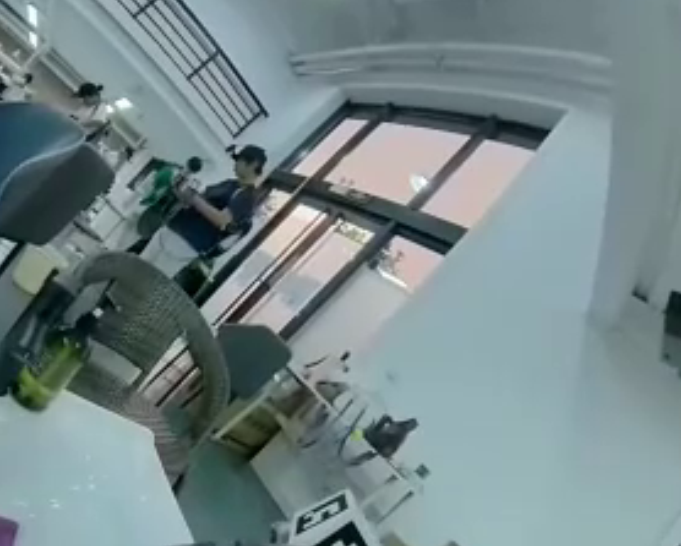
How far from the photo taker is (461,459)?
211.9 cm

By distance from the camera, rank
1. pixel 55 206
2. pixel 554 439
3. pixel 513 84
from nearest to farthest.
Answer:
pixel 55 206, pixel 554 439, pixel 513 84

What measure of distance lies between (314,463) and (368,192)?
3140 mm

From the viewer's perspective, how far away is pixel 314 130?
5581 mm

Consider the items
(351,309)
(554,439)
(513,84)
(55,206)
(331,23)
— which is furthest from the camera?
(331,23)

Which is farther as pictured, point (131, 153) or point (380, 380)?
point (131, 153)

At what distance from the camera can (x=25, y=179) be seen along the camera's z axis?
22.46 inches

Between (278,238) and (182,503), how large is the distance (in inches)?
138.81

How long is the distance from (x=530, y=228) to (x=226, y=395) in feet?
8.997

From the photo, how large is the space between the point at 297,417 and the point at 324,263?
1954mm

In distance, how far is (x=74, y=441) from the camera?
369 mm

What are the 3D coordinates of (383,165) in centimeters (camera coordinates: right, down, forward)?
(53.3, -129.5, 466.1)

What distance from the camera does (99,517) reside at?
0.325m

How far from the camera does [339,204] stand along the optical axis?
14.757 feet

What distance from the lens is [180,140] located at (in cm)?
509.6

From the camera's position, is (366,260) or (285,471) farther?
(366,260)

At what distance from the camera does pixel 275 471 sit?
2.265m

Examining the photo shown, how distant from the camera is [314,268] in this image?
4.070 metres

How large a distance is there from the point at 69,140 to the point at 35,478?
71.2 cm

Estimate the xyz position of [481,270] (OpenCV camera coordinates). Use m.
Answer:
(1.058, -0.039, 2.889)

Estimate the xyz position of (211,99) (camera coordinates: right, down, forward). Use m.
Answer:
(-1.754, -2.663, 5.237)

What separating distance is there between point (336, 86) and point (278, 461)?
5260 millimetres

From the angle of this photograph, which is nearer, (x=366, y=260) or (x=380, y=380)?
(x=380, y=380)
